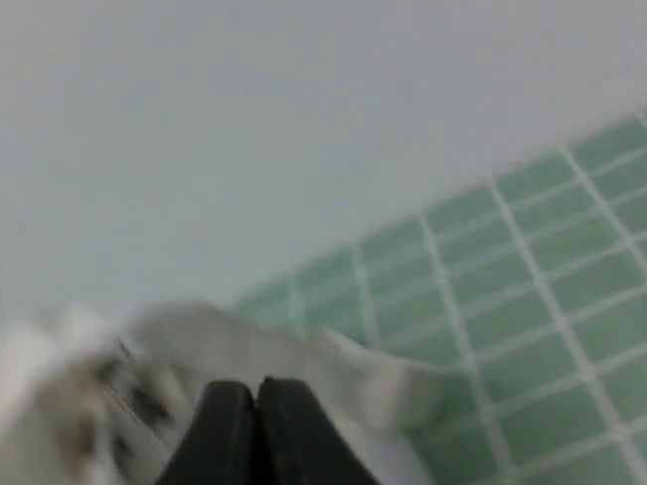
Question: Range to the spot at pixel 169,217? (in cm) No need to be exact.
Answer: 54

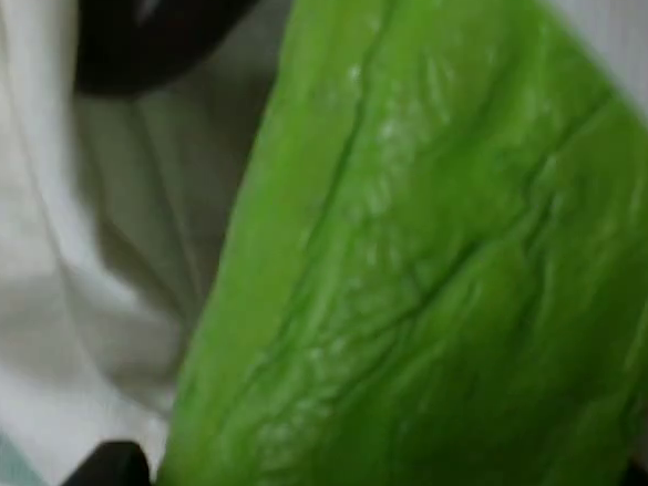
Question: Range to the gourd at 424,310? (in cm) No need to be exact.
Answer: 8

